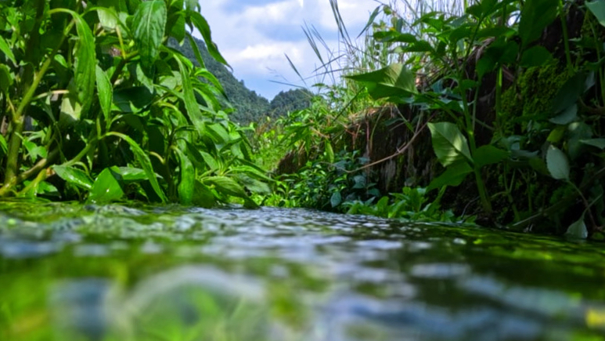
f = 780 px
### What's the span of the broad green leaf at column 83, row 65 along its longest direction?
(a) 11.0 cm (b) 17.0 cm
a

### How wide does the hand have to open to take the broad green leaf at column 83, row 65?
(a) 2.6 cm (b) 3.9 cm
a

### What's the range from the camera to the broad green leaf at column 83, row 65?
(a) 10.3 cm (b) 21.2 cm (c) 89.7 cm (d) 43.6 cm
c

